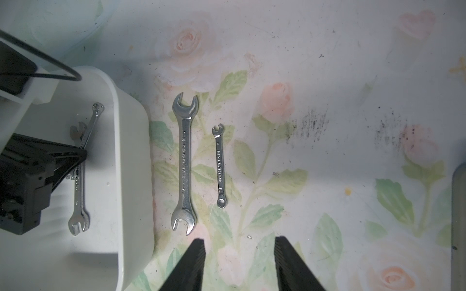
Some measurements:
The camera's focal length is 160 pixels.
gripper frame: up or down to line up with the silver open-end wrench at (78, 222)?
You'd move down.
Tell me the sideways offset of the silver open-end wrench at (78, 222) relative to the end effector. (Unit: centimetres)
From here, 22.6 centimetres left.
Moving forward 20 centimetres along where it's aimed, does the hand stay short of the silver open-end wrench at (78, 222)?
Nope
